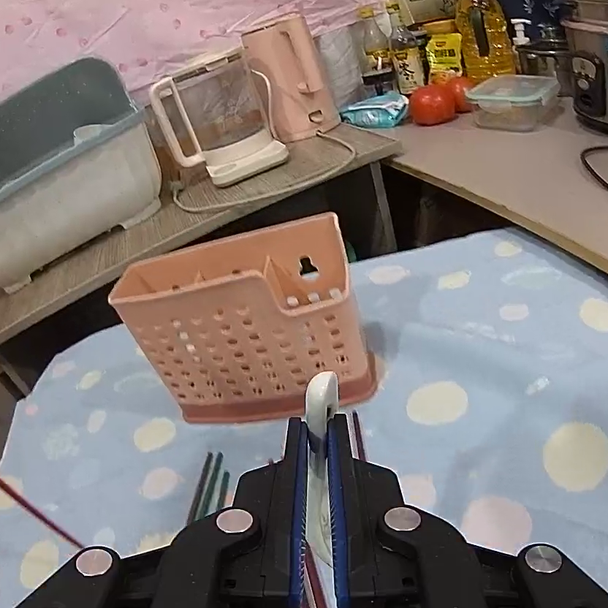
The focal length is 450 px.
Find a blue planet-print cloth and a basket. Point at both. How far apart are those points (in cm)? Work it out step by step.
Blue planet-print cloth: pixel (536, 404), depth ≈ 31.5 cm
Basket: pixel (240, 318), depth ≈ 32.7 cm
Offset across the image ≈ 23.2 cm
Depth offset = 32.7 − 31.5 = 1.2 cm
Straight-line distance = √(offset across the image² + depth offset²) = √(23.2² + 1.2²) = 23.2 cm
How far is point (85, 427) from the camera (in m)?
0.442
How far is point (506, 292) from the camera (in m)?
0.435
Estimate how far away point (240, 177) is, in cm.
72.3
